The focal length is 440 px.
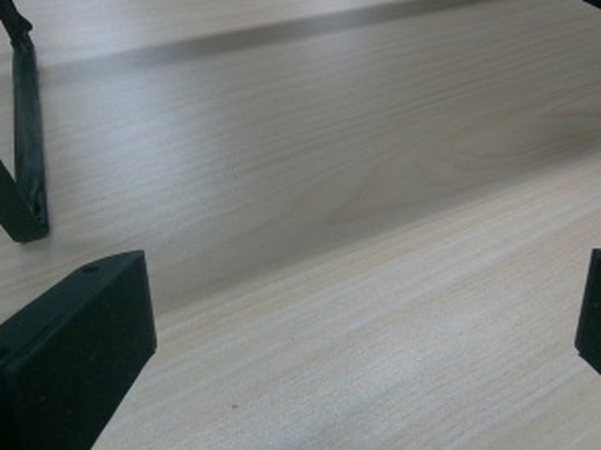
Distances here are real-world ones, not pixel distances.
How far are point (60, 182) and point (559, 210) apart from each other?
24.5 centimetres

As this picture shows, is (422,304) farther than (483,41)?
No

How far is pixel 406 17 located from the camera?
1.144 ft

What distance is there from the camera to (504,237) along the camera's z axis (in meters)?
0.196

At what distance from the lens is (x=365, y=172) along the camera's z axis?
22.7 cm

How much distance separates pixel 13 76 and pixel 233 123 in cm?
14.4

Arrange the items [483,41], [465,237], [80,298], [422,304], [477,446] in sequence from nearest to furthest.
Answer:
[80,298], [477,446], [422,304], [465,237], [483,41]

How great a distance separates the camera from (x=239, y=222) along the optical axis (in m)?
0.205

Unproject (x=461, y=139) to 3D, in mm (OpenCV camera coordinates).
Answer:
(91, -48, 245)

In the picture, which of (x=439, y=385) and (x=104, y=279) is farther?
(x=439, y=385)

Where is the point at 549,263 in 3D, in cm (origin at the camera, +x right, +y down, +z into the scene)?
(10.8, 1.7, 18.5)

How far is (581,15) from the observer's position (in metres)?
0.351

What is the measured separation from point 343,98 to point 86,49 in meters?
0.183

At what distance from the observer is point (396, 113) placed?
0.262 metres

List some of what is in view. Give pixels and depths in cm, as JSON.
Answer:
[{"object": "small table", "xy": [19, 139], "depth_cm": 24.0}]

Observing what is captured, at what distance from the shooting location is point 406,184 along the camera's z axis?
221 mm

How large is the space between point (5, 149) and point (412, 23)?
11.32 inches

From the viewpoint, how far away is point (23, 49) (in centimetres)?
30.1
